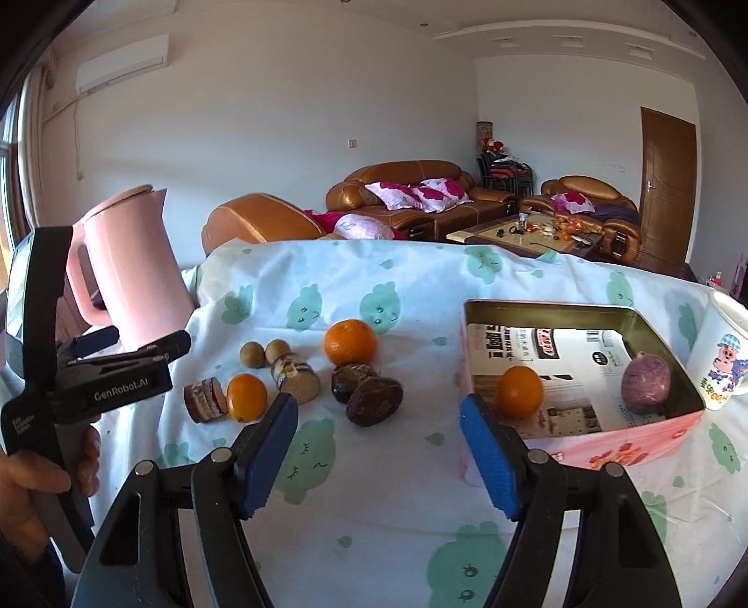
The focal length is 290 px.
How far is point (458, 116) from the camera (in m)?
3.224
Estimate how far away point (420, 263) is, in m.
0.312
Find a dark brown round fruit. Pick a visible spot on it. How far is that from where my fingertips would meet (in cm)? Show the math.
Where the fingertips would meet: pixel (379, 401), depth ≈ 12.9 cm
Dark brown round fruit: pixel (377, 397), depth ≈ 18.6 cm
Ahead = object depth - fingertip depth = 18.6 - 12.9 = 5.7 cm
Right of the fingertips ≈ -0.1 cm
Down from the fingertips ≈ 1.3 cm
Straight-line distance = √(ahead² + right² + down²) = √(5.7² + (-0.1)² + 1.3²) = 5.8 cm
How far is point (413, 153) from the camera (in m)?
3.001
